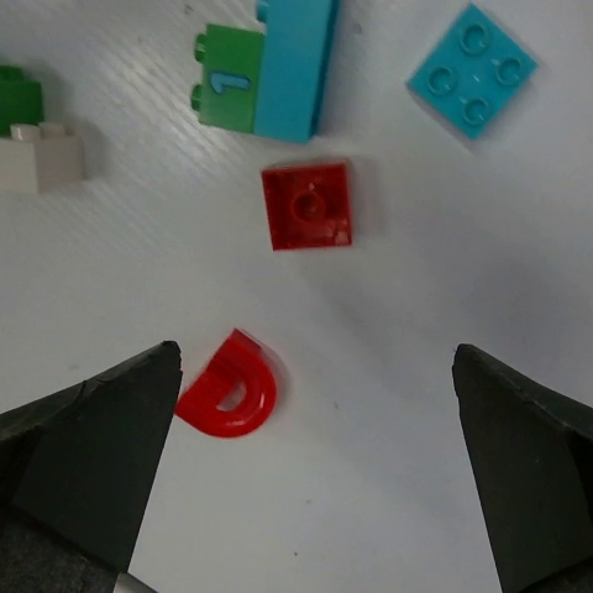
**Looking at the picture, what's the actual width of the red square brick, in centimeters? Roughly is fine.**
Around 3 centimetres, I'd say.

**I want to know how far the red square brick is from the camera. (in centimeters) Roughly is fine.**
Approximately 19 centimetres.

